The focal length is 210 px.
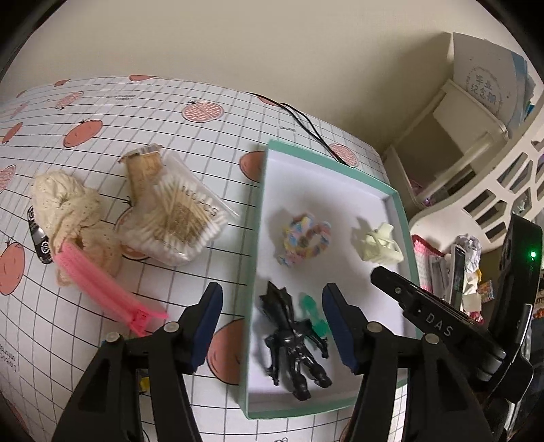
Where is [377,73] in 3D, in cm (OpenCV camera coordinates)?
(24.1, -36.0, 31.9)

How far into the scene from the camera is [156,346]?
6.1cm

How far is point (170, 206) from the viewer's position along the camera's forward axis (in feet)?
0.51

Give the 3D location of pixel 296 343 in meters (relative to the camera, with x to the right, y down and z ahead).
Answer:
(0.021, 0.089, 0.152)

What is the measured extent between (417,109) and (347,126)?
20.6 centimetres

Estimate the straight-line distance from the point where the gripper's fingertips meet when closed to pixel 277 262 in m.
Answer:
0.07

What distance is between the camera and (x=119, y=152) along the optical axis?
197mm

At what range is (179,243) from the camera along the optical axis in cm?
15.1

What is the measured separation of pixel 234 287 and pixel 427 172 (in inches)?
25.83

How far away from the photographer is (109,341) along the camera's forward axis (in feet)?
0.18

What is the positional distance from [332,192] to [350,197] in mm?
35

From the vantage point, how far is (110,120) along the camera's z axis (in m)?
0.21

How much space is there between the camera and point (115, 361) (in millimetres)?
49

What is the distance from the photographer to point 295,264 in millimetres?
210

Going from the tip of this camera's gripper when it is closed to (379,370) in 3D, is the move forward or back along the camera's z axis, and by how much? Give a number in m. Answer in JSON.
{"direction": "back", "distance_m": 0.080}

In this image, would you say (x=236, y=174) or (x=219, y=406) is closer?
(x=219, y=406)

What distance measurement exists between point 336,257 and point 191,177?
6.93 inches

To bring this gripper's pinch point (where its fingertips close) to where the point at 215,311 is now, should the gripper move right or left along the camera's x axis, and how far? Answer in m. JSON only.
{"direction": "left", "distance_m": 0.028}

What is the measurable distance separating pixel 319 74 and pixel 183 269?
46.2 centimetres

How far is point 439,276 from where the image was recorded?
313mm

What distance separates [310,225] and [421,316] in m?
0.12

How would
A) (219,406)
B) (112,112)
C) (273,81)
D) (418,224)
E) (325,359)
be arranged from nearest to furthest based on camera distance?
(219,406)
(325,359)
(112,112)
(418,224)
(273,81)

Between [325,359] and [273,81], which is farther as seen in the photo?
[273,81]

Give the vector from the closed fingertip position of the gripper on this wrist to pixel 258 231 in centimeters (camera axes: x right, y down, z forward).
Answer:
(-1.1, -3.7, 5.4)

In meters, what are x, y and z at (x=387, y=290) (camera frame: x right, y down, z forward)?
(0.101, 0.049, 0.155)

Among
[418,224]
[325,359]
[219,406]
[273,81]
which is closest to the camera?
[219,406]

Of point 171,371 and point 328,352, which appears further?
point 328,352
